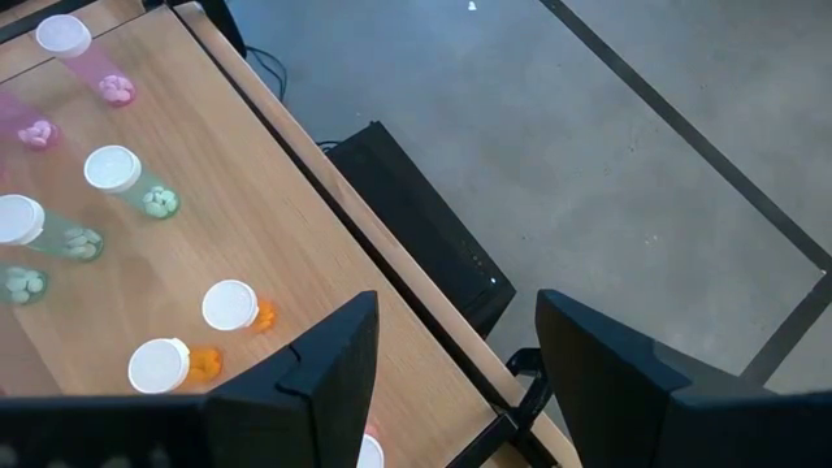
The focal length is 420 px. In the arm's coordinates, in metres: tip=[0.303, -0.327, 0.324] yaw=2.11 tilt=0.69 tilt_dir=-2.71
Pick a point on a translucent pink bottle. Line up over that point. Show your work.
Translucent pink bottle: at (65, 38)
Where the gripper would land: (414, 350)
Offset right in the picture ≈ -0.217 m
Offset up in the picture ≈ 0.172 m
Picture right, in the arm's axes = (cos(yaw), sin(yaw)) = (cos(2.11), sin(2.11)) = (-0.513, 0.858)
Picture up, in the arm's axes = (-sin(yaw), cos(yaw)) = (-0.858, -0.513)
Move = offset right * picture right + offset up * picture up = -0.217 * (-0.513, 0.858) + 0.172 * (-0.858, -0.513) = (-0.036, -0.274) m
New position = tip + move = (0.303, -0.327) + (-0.036, -0.274) = (0.267, -0.601) m
Length of the move = sqrt((-0.036)^2 + (-0.274)^2) = 0.276 m
Lined up before the move (within 0.02 m)? 0.276 >= 0.02, so no
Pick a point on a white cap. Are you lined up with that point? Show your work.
White cap: at (21, 209)
Where the gripper would land: (414, 350)
Offset right in the picture ≈ -0.214 m
Offset up in the picture ≈ 0.064 m
Picture right, in the arm's axes = (cos(yaw), sin(yaw)) = (cos(2.11), sin(2.11)) = (-0.513, 0.858)
Picture up, in the arm's axes = (-sin(yaw), cos(yaw)) = (-0.858, -0.513)
Move = offset right * picture right + offset up * picture up = -0.214 * (-0.513, 0.858) + 0.064 * (-0.858, -0.513) = (0.055, -0.216) m
New position = tip + move = (0.303, -0.327) + (0.055, -0.216) = (0.358, -0.543) m
Length of the move = sqrt(0.055^2 + (-0.216)^2) = 0.223 m
Lined up (within 0.02 m)? 0.223 >= 0.02, so no
